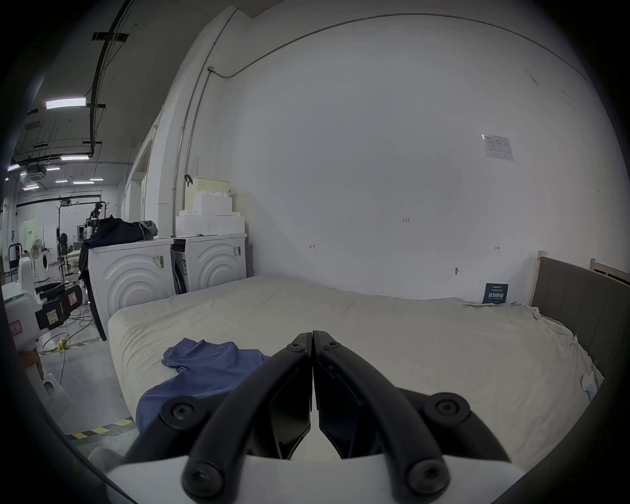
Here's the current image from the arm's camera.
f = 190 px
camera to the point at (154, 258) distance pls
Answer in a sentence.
It's about 83.4 cm away.
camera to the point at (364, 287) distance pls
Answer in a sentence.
It's about 118.7 cm away.
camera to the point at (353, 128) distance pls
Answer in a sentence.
It's about 109.1 cm away.
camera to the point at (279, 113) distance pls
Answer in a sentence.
It's about 136.5 cm away.
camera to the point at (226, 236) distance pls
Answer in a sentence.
It's about 133.9 cm away.
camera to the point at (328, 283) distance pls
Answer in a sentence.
It's about 131.5 cm away.
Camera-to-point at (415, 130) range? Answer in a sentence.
The point at (415, 130) sits about 90.3 cm away.
